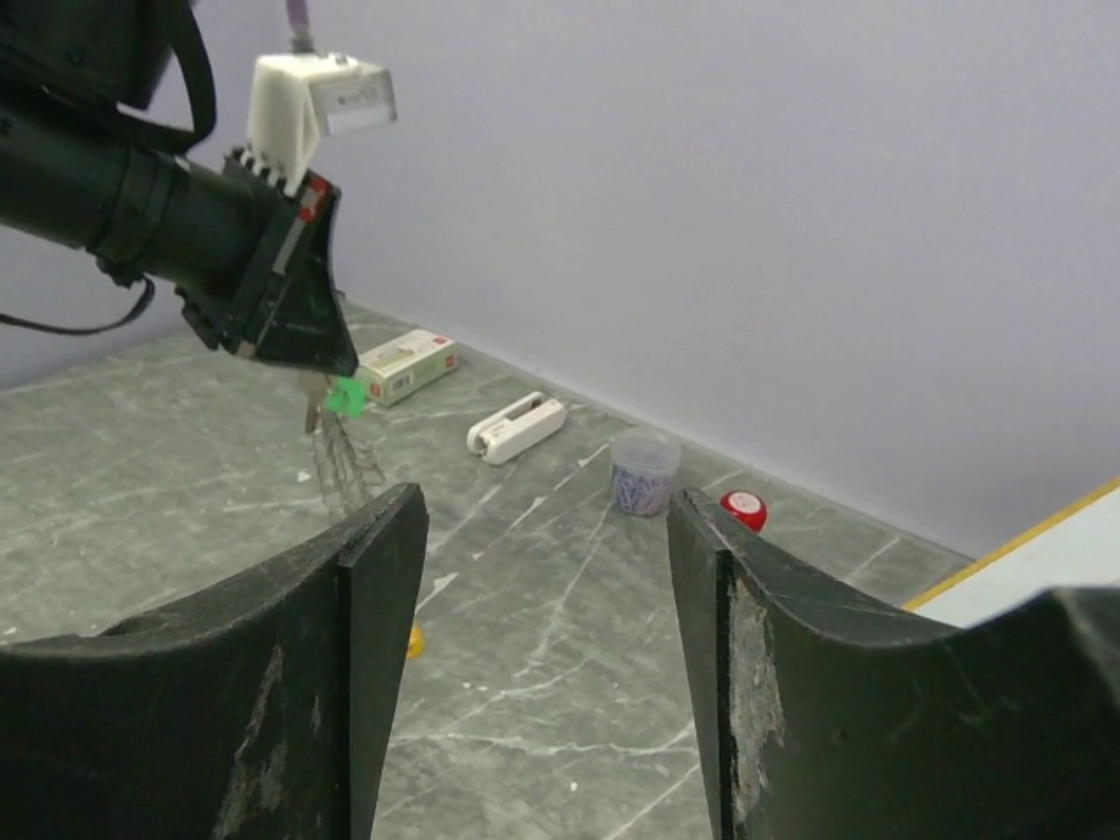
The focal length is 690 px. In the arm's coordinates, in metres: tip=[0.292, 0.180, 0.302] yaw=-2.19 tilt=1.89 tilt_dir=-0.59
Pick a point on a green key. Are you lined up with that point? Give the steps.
Green key: pixel (342, 396)
Spot straight below the gripper: below the picture
Gap right in the picture ≈ -0.130 m
Gap up in the picture ≈ 0.250 m
Picture right, in the arm's axes = (cos(yaw), sin(yaw)) = (cos(-2.19), sin(-2.19)) = (-0.580, -0.814)
Picture up, in the arm's axes = (-sin(yaw), cos(yaw)) = (0.814, -0.580)
Move = gap right * picture right + gap up * picture up = -0.130 * (-0.580, -0.814) + 0.250 * (0.814, -0.580) = (0.279, -0.039) m
Goal = tip + move = (0.292, 0.180) + (0.279, -0.039) = (0.571, 0.141) m
Distance to move = sqrt(0.279^2 + (-0.039)^2) = 0.282 m
Lined up (within 0.02 m)? 0.282 >= 0.02, so no
